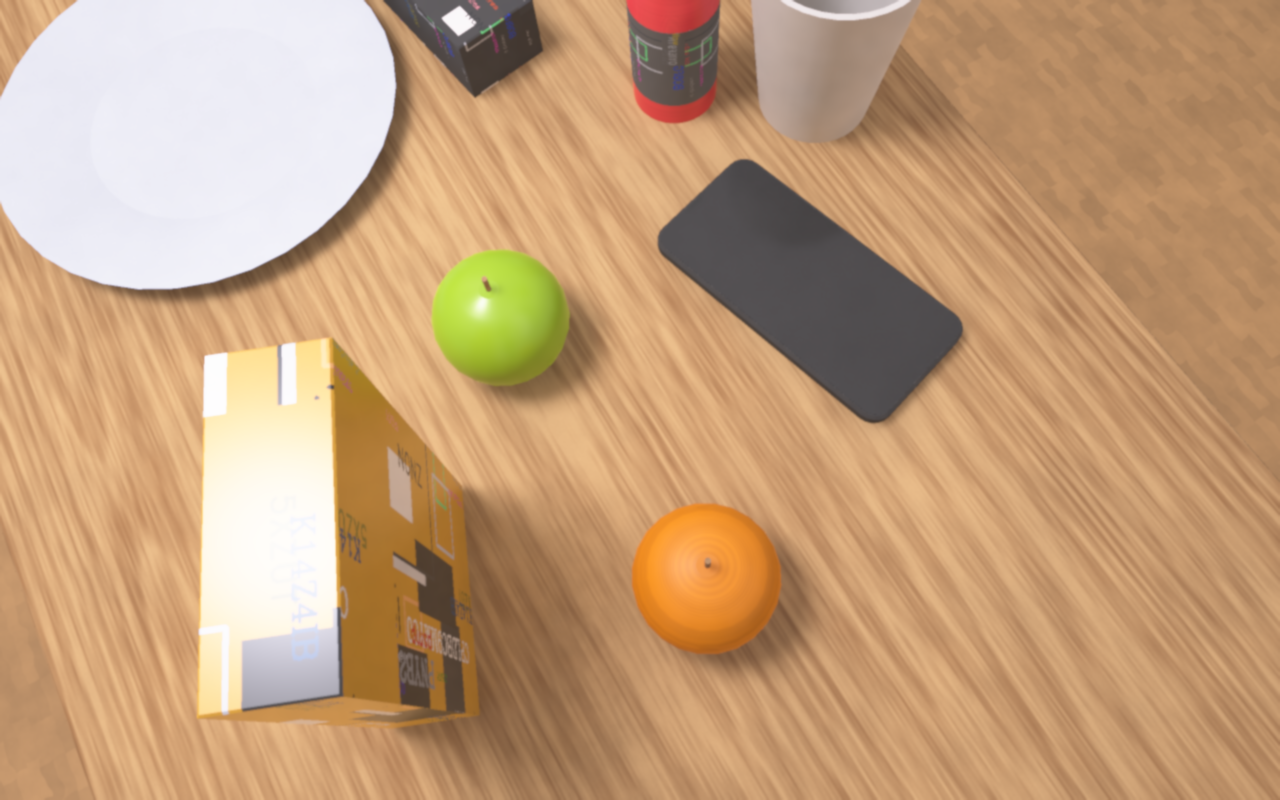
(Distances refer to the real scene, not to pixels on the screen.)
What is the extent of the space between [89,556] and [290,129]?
0.242 meters

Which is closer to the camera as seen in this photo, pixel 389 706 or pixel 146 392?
pixel 389 706

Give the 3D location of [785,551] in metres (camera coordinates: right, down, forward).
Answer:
(0.066, 0.069, 0.427)

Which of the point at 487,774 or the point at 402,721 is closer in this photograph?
the point at 402,721

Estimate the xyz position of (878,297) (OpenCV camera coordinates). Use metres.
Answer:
(0.116, -0.050, 0.459)

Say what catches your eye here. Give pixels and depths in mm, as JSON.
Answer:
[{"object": "box", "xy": [326, 551], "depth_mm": 258}, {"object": "plate", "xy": [190, 133], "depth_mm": 516}]

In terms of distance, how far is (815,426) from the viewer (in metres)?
0.446

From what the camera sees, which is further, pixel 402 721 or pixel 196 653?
pixel 196 653

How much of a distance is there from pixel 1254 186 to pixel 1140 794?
1.290 m

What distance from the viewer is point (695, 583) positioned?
367 millimetres

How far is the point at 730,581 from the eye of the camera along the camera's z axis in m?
0.368

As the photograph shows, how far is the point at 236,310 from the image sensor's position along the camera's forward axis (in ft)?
1.582

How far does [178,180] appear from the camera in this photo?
0.506 m

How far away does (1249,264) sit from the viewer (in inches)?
52.25

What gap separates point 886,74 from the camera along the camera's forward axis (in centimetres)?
51.3

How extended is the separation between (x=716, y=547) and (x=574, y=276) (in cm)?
17.4

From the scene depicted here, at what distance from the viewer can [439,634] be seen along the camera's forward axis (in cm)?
35.8

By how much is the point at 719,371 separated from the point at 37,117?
0.398 metres
